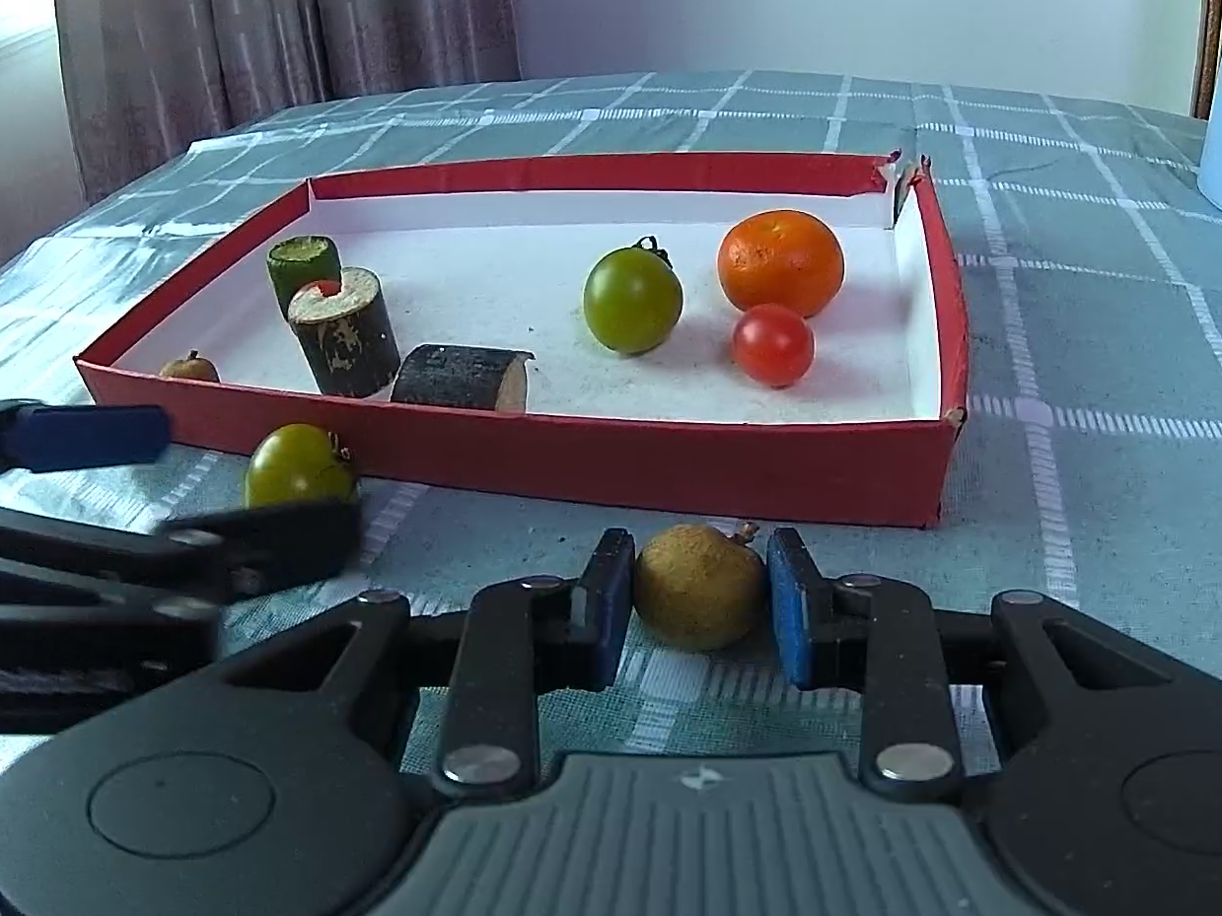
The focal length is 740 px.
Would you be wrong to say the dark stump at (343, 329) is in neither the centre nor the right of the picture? no
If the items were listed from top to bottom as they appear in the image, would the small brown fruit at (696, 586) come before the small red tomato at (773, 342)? no
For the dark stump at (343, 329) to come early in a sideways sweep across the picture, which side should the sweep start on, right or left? left
